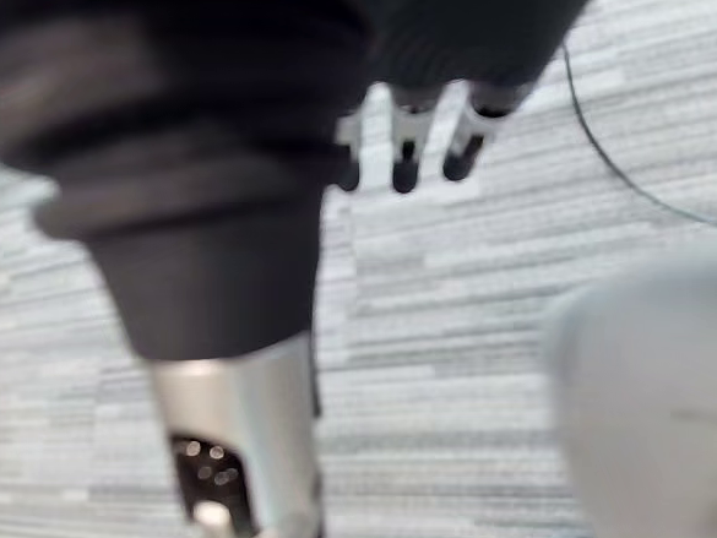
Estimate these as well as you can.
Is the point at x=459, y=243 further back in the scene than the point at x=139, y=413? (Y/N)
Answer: N
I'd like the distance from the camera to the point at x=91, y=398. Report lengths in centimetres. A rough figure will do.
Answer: 70
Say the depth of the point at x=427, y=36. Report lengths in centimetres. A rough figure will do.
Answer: 6
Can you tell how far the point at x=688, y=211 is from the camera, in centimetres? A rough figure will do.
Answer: 49
